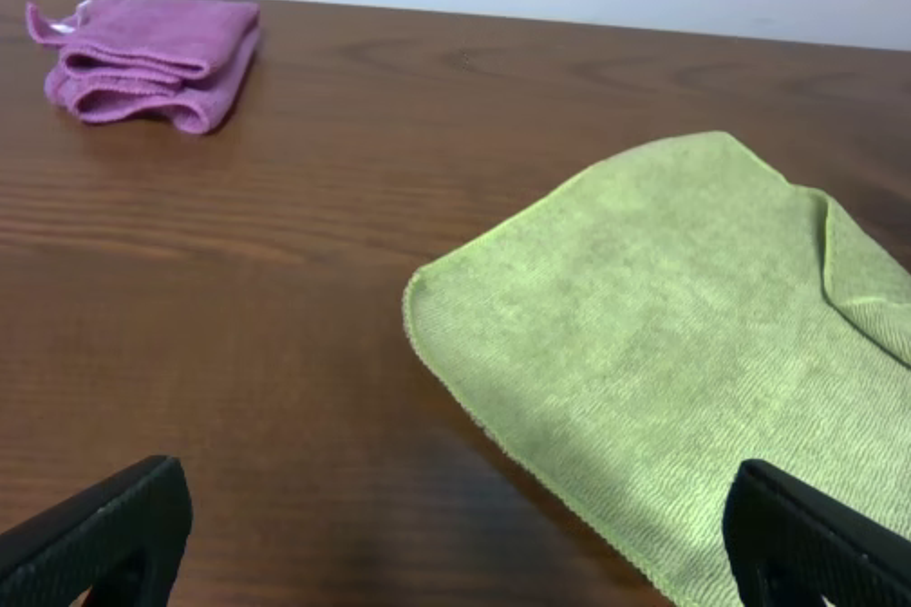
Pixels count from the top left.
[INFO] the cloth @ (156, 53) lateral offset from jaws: 18.6 centimetres to the left
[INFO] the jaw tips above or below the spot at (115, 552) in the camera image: above
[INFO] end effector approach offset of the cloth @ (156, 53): 32.0 centimetres
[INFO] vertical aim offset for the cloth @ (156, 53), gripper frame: 4.1 centimetres up
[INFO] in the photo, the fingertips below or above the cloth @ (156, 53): below
